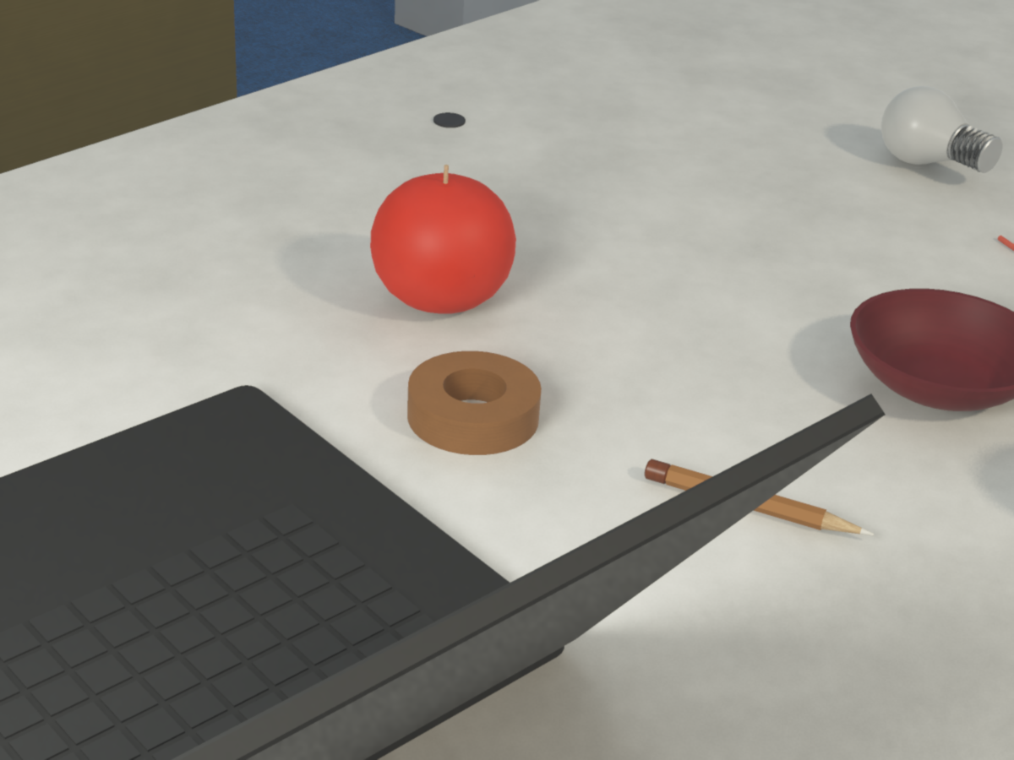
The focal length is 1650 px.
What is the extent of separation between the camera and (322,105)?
1.153m

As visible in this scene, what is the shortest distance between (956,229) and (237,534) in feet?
1.780

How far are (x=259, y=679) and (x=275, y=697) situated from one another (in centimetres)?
1.3

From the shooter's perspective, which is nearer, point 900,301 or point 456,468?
point 456,468

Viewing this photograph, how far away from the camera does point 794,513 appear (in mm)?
769

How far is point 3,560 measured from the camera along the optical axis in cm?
70.0

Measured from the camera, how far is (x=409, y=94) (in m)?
1.178

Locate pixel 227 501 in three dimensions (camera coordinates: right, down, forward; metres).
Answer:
(-0.126, 0.055, 0.744)

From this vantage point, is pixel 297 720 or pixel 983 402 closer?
pixel 297 720

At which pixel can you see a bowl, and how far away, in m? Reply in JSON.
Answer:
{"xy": [938, 347], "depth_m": 0.908}

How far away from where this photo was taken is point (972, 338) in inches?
35.69

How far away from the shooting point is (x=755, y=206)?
1057 mm

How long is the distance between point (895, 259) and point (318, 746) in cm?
64.4

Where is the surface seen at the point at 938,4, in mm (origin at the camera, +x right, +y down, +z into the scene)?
(369, -321, 1406)

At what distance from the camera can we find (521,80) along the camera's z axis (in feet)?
3.974

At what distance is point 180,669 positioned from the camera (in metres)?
0.649

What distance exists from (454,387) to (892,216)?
1.202ft

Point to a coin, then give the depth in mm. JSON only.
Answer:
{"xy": [449, 120], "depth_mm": 1138}

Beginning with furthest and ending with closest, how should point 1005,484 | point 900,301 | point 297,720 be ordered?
point 900,301
point 1005,484
point 297,720
